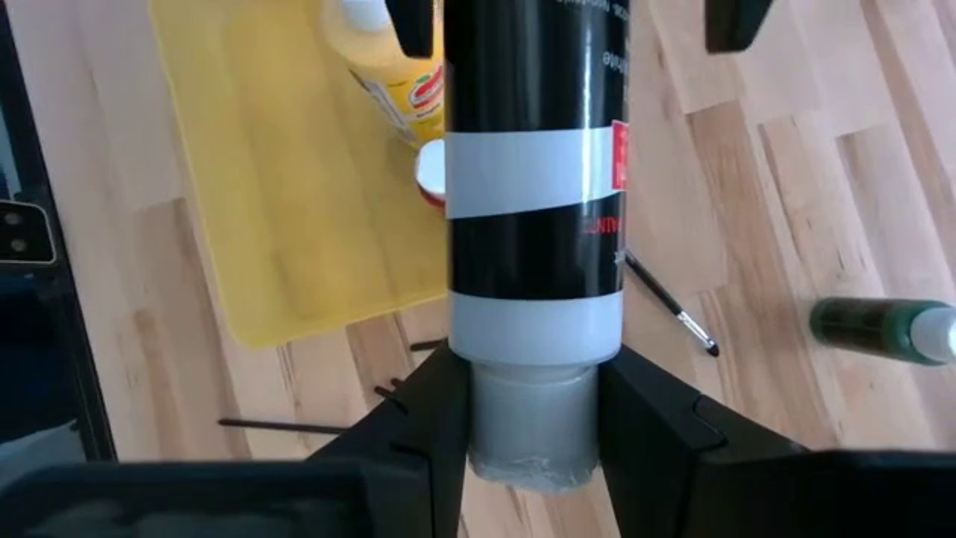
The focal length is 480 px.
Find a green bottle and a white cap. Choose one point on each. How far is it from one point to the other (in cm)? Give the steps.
Green bottle: at (901, 329), depth ~ 24.8 cm
White cap: at (934, 323), depth ~ 23.3 cm
Difference across the image ~ 0.6 cm
Depth difference = 24.8 - 23.3 = 1.5 cm
Total distance = sqrt(difference across the image**2 + depth difference**2) = sqrt(0.6**2 + 1.5**2) = 1.6 cm
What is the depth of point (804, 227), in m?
0.327
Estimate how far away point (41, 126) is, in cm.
35.8
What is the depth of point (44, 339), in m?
0.354
